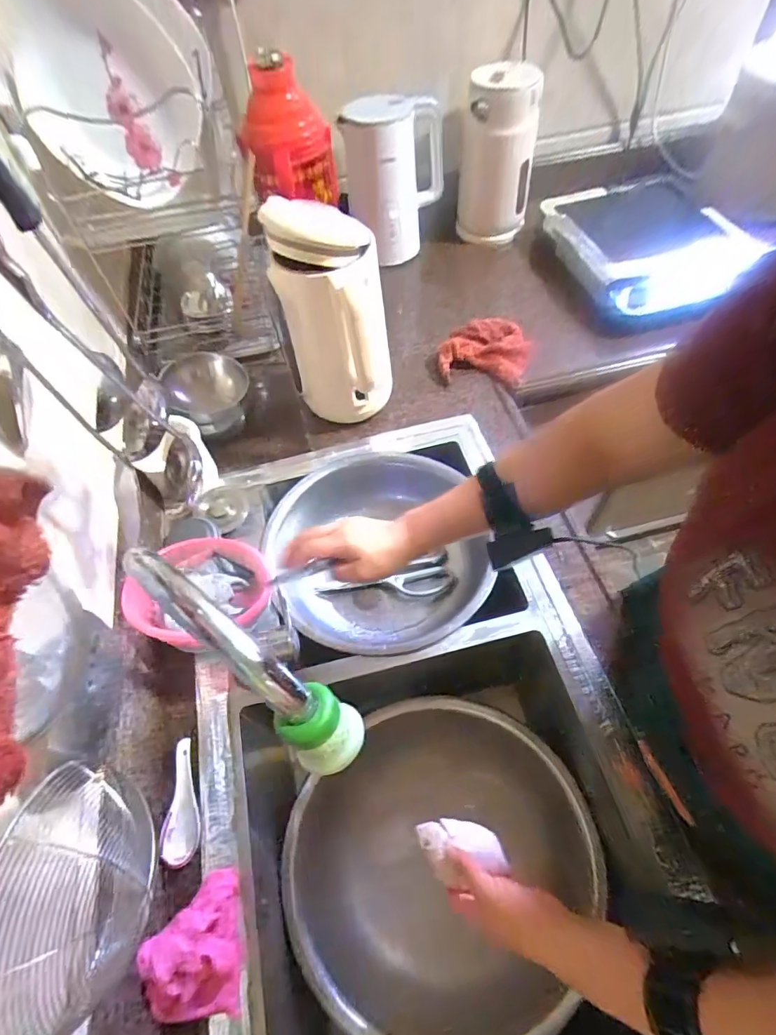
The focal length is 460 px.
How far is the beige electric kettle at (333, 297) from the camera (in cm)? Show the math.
Edges: (313, 201), (345, 424)
Actual size ≈ 32.1 cm
Size in the image = √((345 - 313)² + (424 - 201)²) = 225 px
Depth = focal length · actual size / size in the image = 460 · 32.1 / 225 = 65.6 cm
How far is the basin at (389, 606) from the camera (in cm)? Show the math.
Edges: (263, 554), (488, 554)
Actual size ≈ 35.0 cm
Size in the image = 488 - 263 = 225 px
Depth = focal length · actual size / size in the image = 460 · 35.0 / 225 = 71.6 cm
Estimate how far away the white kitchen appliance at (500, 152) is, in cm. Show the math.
Edges: (508, 60), (486, 244)
Actual size ≈ 38.7 cm
Size in the image = √((508 - 486)² + (244 - 60)²) = 185 px
Depth = focal length · actual size / size in the image = 460 · 38.7 / 185 = 96.2 cm
